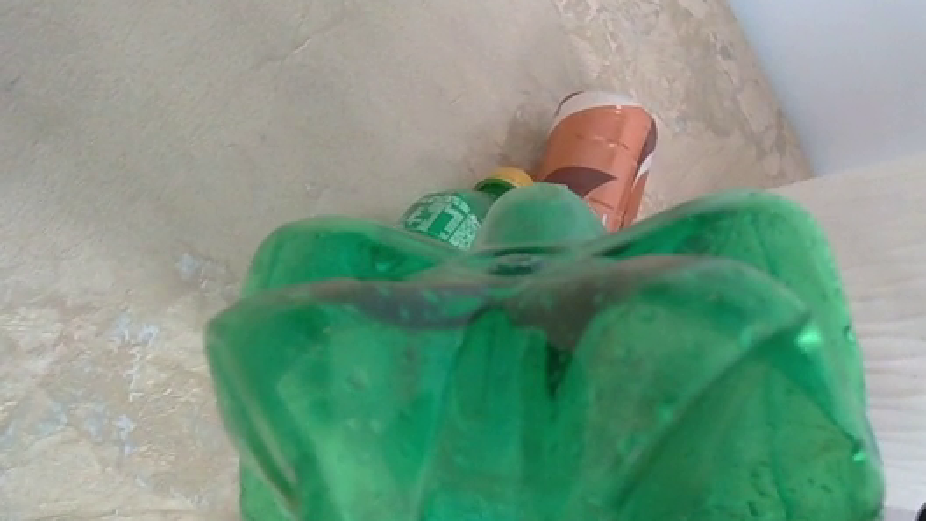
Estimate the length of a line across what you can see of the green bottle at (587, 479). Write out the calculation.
True size ≈ 5.6 cm
Opposite edges: (258, 479), (881, 479)
Size in the image = 881 - 258 = 623 px
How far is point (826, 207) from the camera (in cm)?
43.0
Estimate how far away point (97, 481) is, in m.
0.225
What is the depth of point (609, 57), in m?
0.452
